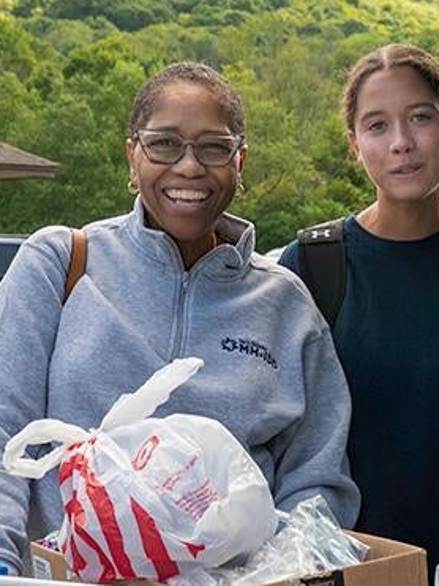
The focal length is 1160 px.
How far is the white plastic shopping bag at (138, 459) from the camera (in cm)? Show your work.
Endpoints: (60, 552), (258, 466)
Real size: about 28.1 cm
Size in the image = sqrt((258 - 60)^2 + (552 - 466)^2) = 216 px
Distance from the camera = focal length * real size / size in the image = 1160 * 28.1 / 216 = 150.9 cm
